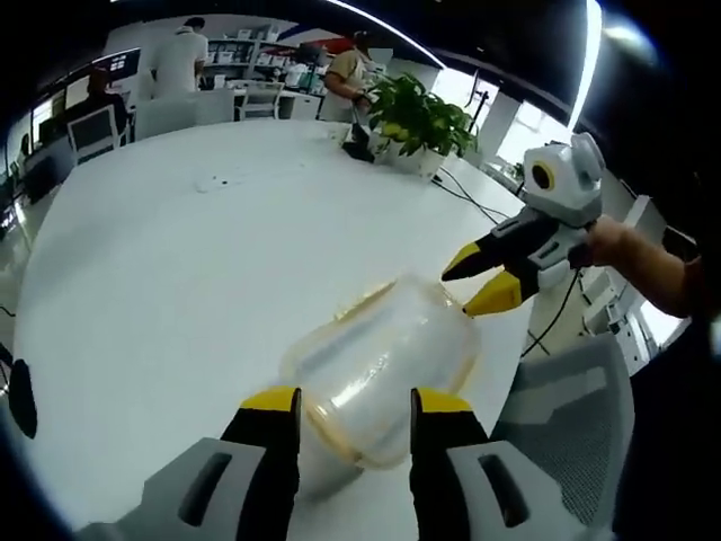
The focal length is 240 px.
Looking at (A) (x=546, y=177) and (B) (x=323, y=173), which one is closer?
(A) (x=546, y=177)

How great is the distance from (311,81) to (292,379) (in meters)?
4.853

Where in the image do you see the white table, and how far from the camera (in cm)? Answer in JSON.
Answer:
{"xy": [169, 283], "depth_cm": 21.8}

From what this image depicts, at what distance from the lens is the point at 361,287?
307 millimetres

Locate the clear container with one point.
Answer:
(377,365)

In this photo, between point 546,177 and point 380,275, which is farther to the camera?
point 380,275

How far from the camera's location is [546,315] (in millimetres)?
2109

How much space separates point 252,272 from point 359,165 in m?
0.520

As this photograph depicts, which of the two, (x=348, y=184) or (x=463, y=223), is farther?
(x=463, y=223)

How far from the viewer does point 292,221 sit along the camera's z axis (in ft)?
1.181

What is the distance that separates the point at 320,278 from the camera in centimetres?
29.6

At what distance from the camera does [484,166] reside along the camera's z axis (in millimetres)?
2801

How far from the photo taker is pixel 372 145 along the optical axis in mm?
750

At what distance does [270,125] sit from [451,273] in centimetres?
93.6

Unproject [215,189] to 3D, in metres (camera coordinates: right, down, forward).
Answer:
(-0.263, -0.166, 0.367)

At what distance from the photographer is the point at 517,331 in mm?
348

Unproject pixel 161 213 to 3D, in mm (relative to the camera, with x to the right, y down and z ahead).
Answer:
(-322, -108, 285)

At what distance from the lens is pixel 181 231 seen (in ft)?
0.902

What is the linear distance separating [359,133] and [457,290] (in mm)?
707
